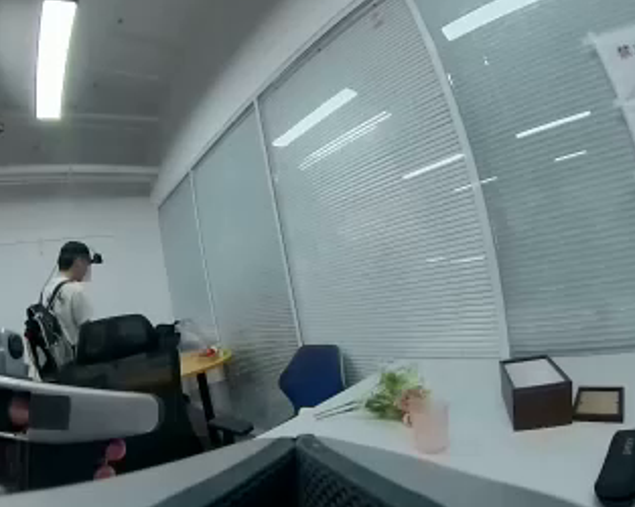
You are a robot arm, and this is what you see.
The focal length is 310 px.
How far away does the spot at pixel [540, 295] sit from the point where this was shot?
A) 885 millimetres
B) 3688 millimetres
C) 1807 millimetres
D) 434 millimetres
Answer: A
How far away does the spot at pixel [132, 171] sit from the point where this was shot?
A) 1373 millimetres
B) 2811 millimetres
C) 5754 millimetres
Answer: B
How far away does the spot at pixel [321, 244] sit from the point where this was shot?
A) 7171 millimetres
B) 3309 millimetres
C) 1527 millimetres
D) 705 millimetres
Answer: C
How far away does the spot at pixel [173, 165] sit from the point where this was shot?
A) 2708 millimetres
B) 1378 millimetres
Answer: A
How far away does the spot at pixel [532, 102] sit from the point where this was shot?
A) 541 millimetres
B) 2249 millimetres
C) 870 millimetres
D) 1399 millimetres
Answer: C
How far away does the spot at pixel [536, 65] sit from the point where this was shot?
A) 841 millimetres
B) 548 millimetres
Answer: A
